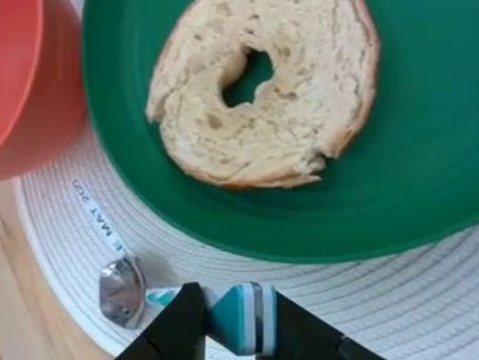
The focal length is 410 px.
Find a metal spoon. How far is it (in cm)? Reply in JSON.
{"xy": [121, 286], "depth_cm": 25.2}
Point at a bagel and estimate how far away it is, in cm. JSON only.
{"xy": [248, 145], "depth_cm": 19.5}
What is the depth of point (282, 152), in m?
0.186
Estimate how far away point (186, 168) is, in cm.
20.8
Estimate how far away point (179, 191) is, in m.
0.216
